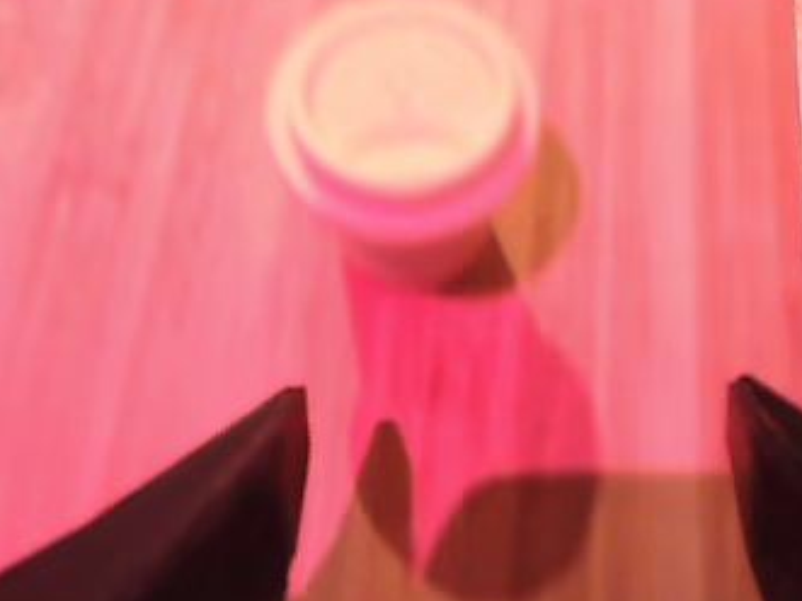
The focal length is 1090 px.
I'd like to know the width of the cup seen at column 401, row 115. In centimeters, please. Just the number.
3.6
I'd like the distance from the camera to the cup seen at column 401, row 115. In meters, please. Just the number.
0.142
